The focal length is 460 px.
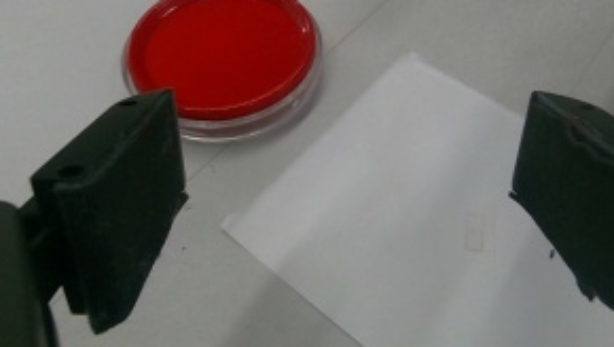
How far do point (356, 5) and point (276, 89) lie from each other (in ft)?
0.241

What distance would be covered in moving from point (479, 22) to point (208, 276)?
162 mm

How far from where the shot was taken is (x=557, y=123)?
74 mm

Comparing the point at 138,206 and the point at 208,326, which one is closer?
the point at 138,206

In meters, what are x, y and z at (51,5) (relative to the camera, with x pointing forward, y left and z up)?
(0.221, 0.123, 0.081)

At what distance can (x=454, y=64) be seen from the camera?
0.195m

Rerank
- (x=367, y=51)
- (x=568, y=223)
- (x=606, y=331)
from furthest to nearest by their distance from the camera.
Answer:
(x=367, y=51) > (x=606, y=331) > (x=568, y=223)

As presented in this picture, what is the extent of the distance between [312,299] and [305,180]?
0.141ft

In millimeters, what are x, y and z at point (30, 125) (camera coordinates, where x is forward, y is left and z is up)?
(184, 110, 19)

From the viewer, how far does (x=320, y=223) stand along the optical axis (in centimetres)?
15.9

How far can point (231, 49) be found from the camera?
0.185 meters

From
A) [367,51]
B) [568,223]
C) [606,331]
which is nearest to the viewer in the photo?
[568,223]

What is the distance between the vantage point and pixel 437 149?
0.173m

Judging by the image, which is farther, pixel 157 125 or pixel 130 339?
pixel 130 339

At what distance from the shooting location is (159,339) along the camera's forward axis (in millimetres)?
141

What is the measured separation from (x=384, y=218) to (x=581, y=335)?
6.9 centimetres

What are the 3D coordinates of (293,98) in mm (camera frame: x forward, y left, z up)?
(176, 5, 29)

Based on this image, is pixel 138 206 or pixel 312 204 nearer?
pixel 138 206

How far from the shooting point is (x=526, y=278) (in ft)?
0.482

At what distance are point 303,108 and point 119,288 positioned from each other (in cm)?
12.6

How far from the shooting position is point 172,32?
0.190 meters

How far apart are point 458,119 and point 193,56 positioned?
10.8 cm

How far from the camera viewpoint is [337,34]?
0.206 m
